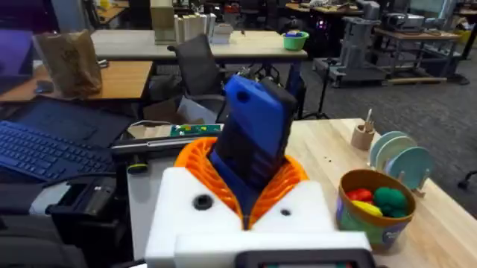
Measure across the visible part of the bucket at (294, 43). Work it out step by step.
Physical size ≈ 18.5 cm
Opposite edges: (283, 43), (305, 40)
Size in the image = √((305 − 283)² + (43 − 40)²) = 22 px
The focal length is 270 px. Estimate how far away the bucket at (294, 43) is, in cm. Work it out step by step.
Depth = focal length × physical size / size in the image = 270 × 18.5 / 22 = 227.0 cm
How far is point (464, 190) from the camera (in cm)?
200.9
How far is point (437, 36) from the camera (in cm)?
369.3
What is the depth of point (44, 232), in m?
0.327
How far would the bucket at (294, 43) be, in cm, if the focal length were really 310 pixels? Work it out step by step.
Depth = focal length × physical size / size in the image = 310 × 18.5 / 22 = 260.7 cm
